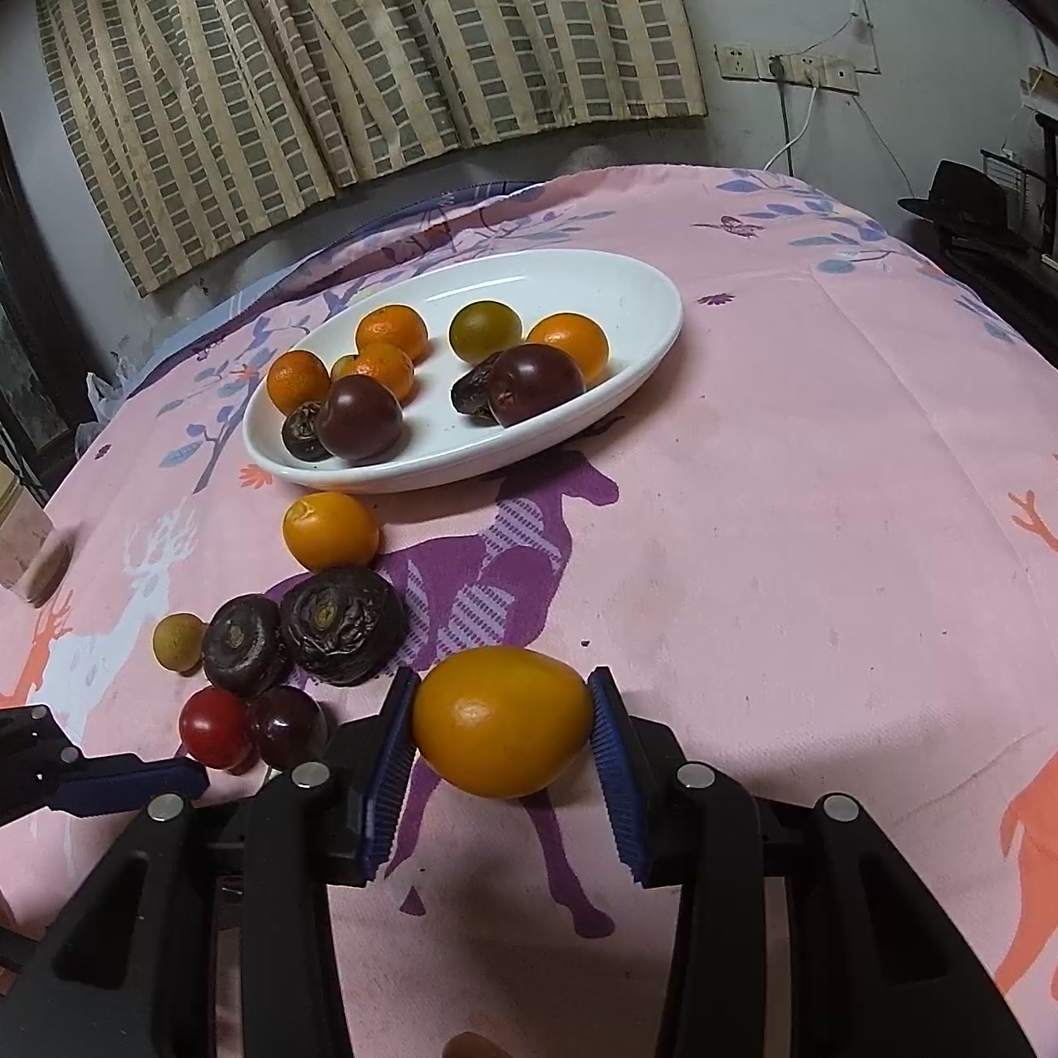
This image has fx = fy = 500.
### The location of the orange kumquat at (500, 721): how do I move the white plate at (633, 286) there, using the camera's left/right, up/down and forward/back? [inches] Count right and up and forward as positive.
(-3.1, -7.8, -6.8)

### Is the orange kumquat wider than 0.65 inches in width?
yes

